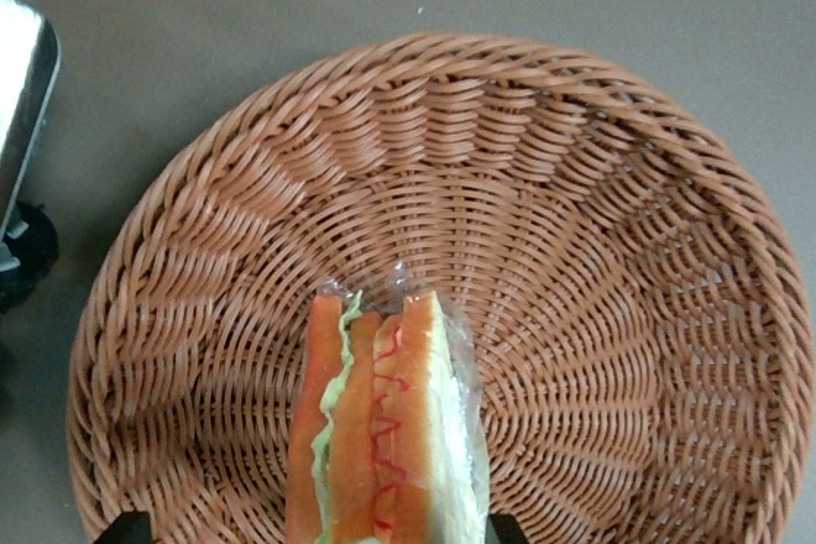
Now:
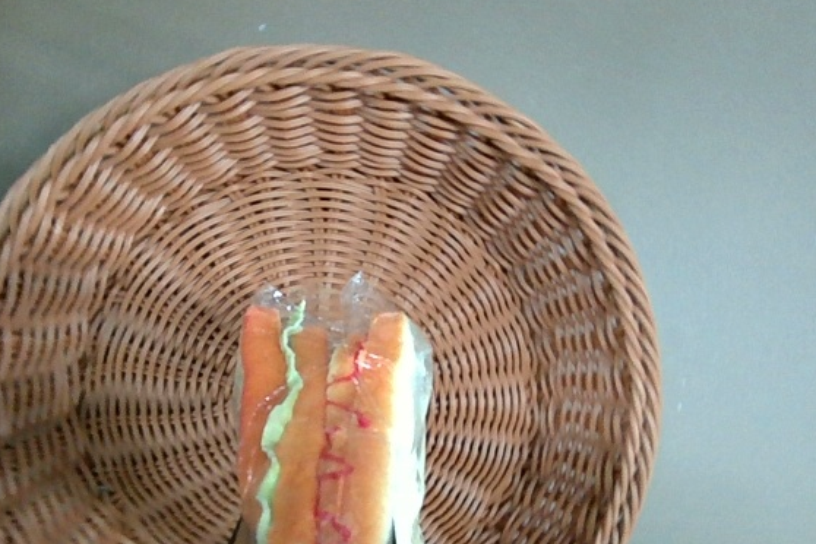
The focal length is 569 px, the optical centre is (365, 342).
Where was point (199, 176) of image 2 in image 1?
[345, 164]
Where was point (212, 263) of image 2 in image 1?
[348, 257]
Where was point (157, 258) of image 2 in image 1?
[290, 245]
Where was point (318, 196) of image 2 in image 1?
[463, 195]
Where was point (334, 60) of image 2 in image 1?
[517, 55]
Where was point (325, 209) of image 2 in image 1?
[469, 210]
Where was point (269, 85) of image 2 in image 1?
[447, 76]
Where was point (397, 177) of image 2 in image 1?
[545, 183]
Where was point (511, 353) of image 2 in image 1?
[638, 377]
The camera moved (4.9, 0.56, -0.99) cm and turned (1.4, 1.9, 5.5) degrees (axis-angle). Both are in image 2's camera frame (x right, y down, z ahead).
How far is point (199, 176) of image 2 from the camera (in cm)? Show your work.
In image 1: (345, 164)
Lens distortion: small
Corrected for the turn = (345, 164) rotated by (-1.4, -1.9, -5.5) degrees = (310, 182)
Shift in x = 310 − 199 = 111 px
Pixels from centre = 310 − 365 = -55 px
Depth = (focal length × move right − pixels from centre × move ahead) ÷ shift = (569 × 4.9 − (-55) × (-0.99)) ÷ 111 = (2788.1 − 54.45) ÷ 111 = 2733.65 ÷ 111 = 24.6 cm
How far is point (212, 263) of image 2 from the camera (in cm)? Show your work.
In image 1: (348, 257)
Lens distortion: small
Corrected for the turn = (348, 257) rotated by (-1.4, -1.9, -5.5) degrees = (322, 274)
Shift in x = 322 − 212 = 110 px
Pixels from centre = 322 − 365 = -43 px
Depth = (focal length × move right − pixels from centre × move ahead) ÷ shift = (569 × 4.9 − (-43) × (-0.99)) ÷ 110 = (2788.1 − 42.57) ÷ 110 = 2745.53 ÷ 110 = 25.0 cm
